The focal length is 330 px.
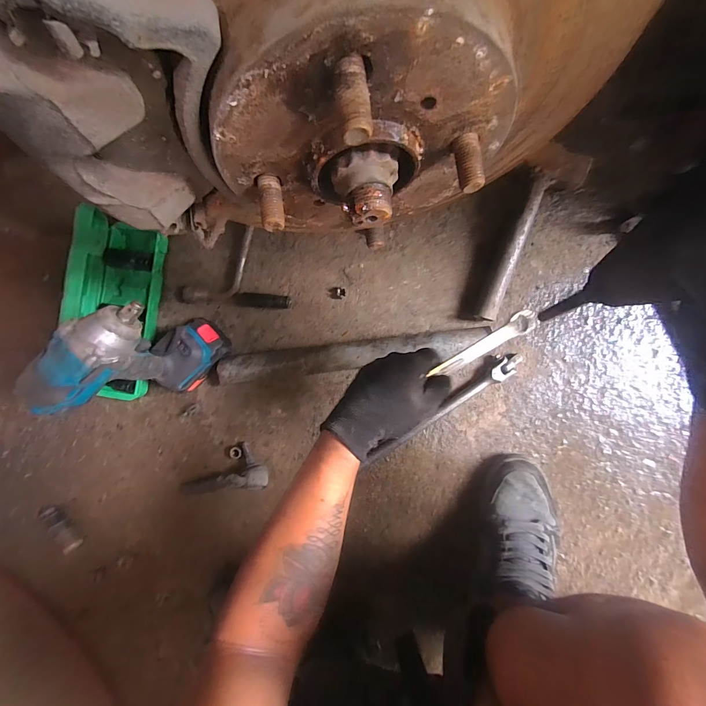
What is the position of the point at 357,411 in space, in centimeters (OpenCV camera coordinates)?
(0.5, 5.4, 30.6)

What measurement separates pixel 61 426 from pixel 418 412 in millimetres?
627

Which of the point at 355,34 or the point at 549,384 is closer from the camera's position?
the point at 355,34

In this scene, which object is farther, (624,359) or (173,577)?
(173,577)

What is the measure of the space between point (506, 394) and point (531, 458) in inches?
3.93

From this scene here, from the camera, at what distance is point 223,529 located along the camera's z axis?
544 millimetres

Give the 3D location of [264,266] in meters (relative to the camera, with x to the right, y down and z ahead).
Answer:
(-0.147, -0.143, 0.548)

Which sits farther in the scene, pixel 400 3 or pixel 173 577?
pixel 173 577

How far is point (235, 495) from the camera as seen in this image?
1.783 ft

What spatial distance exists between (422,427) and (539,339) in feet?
0.729

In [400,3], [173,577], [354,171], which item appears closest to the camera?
[400,3]

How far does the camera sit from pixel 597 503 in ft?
1.624

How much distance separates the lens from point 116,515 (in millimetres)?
577

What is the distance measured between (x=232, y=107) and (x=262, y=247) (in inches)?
17.34

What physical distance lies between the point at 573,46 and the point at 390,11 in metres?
0.105

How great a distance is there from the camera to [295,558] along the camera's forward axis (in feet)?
0.920

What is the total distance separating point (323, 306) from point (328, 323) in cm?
2.9

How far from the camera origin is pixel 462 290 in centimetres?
50.9

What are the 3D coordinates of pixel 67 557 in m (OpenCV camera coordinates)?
(-0.485, 0.348, 0.563)

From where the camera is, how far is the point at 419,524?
1.719 feet

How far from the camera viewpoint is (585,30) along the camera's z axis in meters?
0.143

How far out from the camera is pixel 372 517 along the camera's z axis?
0.527 m

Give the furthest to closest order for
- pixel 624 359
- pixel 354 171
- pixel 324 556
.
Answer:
pixel 624 359 → pixel 324 556 → pixel 354 171
